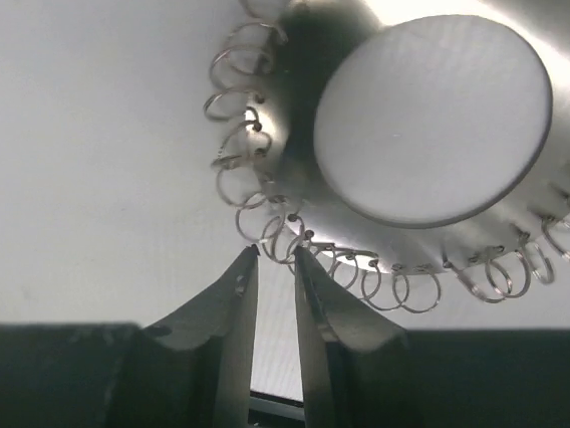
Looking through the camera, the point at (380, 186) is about 16.6 cm away.
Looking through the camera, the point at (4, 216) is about 20.1 cm away.
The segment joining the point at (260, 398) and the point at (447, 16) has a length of 24.0 cm.
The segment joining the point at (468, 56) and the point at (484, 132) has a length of 3.0 cm.
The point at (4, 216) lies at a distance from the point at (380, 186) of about 19.1 cm.
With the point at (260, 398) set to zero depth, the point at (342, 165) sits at -9.7 cm.
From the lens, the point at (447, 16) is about 12.9 cm away.
